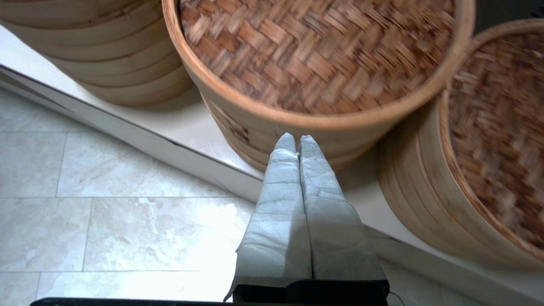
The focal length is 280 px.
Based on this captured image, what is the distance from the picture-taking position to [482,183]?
0.262 metres

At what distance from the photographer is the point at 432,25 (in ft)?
0.773

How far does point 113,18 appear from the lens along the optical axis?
0.283m

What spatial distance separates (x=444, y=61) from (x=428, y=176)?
125mm

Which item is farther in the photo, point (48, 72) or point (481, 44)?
point (48, 72)

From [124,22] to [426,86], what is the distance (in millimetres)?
302

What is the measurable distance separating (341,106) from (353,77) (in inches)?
1.09

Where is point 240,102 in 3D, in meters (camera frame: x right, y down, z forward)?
(-0.024, -0.042, 0.211)

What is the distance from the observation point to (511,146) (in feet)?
0.873

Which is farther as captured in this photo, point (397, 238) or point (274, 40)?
point (397, 238)

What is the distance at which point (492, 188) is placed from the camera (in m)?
0.260

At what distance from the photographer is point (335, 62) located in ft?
0.741

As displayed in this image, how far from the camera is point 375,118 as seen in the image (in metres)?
0.209

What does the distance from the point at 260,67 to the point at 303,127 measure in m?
0.065

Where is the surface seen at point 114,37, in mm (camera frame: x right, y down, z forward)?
(-175, -133, 304)

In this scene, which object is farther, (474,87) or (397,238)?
(397,238)

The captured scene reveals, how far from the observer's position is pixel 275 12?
0.237 metres

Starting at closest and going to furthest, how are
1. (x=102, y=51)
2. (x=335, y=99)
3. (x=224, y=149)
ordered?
(x=335, y=99) → (x=102, y=51) → (x=224, y=149)

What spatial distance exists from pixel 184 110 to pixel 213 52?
245 mm

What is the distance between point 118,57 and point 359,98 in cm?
29.2

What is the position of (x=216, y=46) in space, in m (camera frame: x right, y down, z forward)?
(-0.048, -0.094, 0.235)

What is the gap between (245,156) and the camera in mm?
390

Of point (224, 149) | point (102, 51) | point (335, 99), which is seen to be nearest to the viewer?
point (335, 99)
